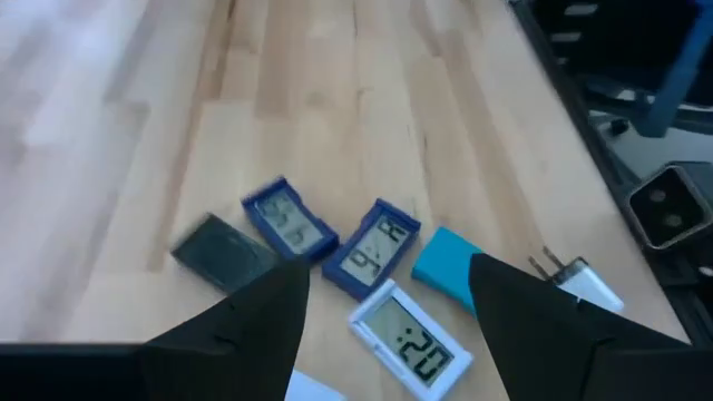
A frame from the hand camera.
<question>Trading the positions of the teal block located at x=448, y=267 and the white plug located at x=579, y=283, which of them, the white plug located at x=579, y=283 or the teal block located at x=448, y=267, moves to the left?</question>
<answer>the white plug</answer>
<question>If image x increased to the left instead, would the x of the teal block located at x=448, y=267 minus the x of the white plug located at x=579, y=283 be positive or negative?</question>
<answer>positive</answer>
